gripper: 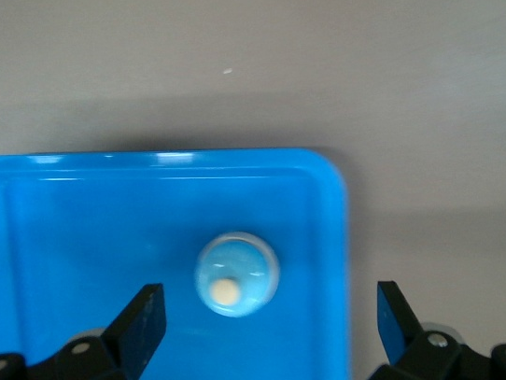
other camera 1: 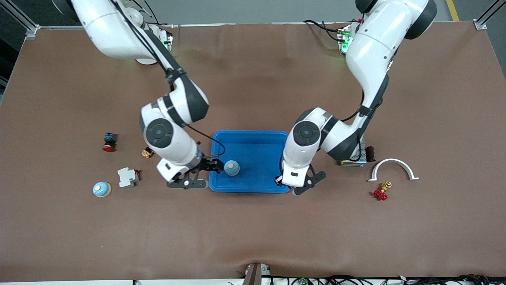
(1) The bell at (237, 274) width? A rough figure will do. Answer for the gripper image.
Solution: 7 cm
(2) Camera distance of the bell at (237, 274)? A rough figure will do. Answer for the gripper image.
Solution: 27 cm
